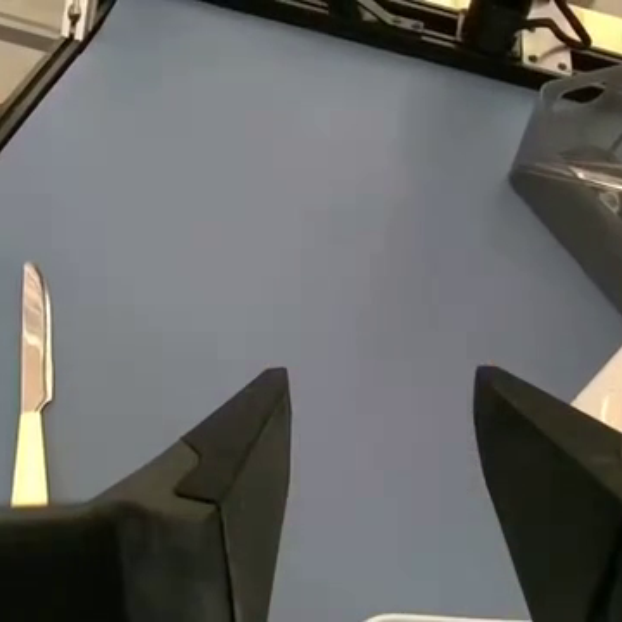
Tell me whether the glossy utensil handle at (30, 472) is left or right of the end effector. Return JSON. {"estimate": "left"}
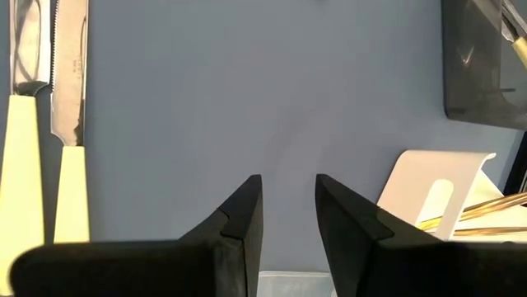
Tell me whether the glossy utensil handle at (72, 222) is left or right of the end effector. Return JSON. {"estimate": "left"}
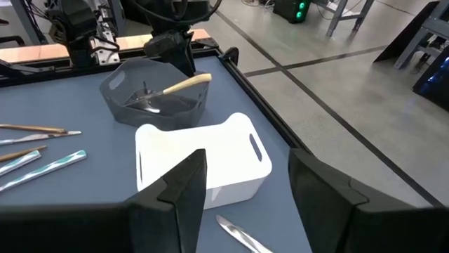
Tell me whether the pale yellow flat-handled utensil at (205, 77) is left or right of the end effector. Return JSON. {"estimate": "left"}
